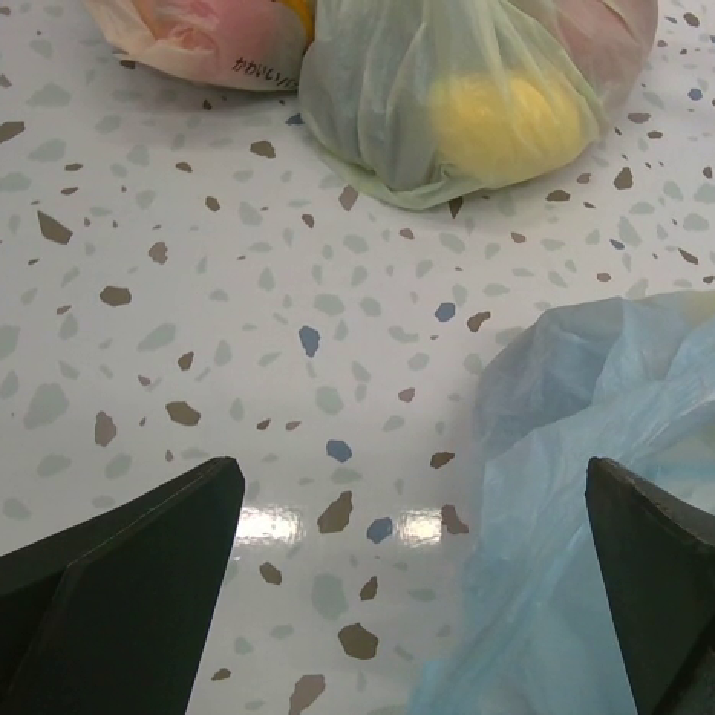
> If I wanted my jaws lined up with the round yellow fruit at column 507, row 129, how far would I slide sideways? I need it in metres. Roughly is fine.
right 0.05 m
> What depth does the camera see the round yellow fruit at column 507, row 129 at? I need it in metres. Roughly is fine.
0.35 m
